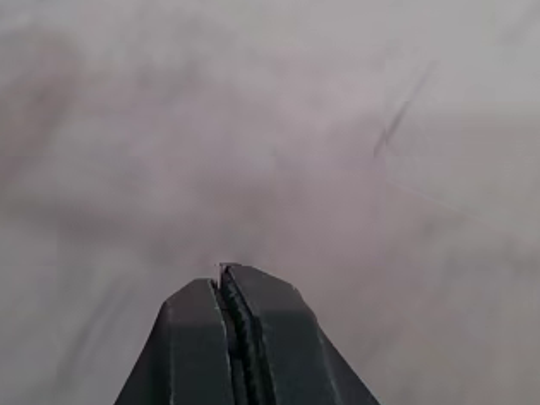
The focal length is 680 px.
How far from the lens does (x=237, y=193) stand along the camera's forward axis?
5.30 inches

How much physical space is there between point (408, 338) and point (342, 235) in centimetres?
2.3

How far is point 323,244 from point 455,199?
2.6cm

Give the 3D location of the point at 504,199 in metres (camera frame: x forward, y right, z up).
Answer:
(0.134, 0.043, 0.000)

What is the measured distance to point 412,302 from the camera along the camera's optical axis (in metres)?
0.123

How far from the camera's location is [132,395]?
0.227 ft

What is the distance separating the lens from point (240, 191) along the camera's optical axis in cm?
13.5

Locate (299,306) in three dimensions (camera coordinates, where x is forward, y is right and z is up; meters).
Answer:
(0.080, 0.003, -0.012)

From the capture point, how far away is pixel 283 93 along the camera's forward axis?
146 mm

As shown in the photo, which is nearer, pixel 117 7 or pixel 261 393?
pixel 261 393

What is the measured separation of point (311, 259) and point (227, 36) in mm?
58

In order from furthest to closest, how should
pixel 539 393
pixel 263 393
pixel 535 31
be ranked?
pixel 535 31
pixel 539 393
pixel 263 393

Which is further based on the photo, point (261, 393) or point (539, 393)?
point (539, 393)

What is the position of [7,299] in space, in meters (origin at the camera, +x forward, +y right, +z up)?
(0.123, -0.050, -0.018)

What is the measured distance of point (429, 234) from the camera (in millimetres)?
131

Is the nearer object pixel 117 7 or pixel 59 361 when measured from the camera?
pixel 59 361

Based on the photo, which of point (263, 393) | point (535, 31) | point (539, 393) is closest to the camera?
point (263, 393)

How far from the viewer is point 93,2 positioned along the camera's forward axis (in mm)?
163

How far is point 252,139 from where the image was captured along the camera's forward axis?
14.0 cm

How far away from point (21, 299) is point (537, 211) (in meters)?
0.097

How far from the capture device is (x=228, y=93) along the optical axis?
146mm

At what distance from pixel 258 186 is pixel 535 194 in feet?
0.168

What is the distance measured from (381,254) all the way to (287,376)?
0.064m
